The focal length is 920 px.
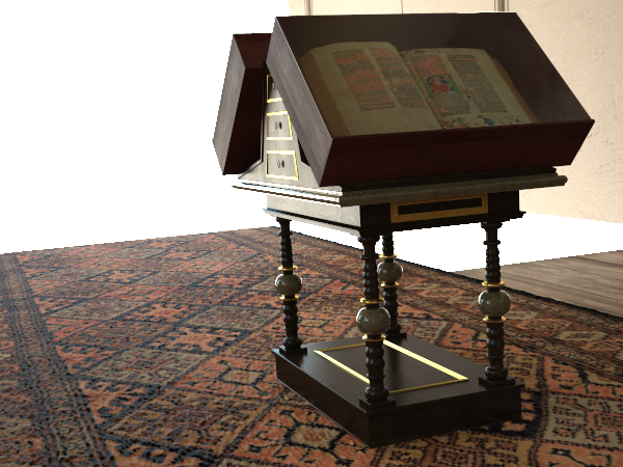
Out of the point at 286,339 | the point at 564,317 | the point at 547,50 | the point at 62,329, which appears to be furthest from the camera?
the point at 547,50

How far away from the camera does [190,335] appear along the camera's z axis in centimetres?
664

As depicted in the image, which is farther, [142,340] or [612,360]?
[142,340]

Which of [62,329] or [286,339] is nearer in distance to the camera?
[286,339]

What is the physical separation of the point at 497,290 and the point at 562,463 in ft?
2.91

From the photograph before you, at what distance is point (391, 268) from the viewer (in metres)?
5.38

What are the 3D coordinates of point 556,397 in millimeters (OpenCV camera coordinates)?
(1249, 841, 4682)

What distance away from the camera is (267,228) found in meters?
13.2

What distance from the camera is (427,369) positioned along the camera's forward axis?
15.4 ft

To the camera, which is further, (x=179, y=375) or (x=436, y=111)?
(x=179, y=375)

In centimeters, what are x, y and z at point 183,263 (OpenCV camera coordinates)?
(-143, 33, 1029)

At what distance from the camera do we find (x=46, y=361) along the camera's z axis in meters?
6.12

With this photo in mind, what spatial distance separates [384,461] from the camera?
13.0 ft

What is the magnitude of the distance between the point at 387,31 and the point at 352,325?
291 centimetres

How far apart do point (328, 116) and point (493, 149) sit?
0.77m

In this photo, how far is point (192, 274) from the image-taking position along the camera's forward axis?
9.43m

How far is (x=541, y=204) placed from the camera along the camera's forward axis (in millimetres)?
13091

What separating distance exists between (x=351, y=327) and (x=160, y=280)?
3168 millimetres

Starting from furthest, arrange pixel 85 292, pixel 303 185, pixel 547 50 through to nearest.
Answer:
pixel 547 50 → pixel 85 292 → pixel 303 185

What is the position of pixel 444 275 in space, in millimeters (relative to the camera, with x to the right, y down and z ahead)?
(1228, 388, 8458)

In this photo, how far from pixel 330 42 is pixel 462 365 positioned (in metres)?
1.81

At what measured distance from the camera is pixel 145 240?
12.7m

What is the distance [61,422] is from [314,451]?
1.47m
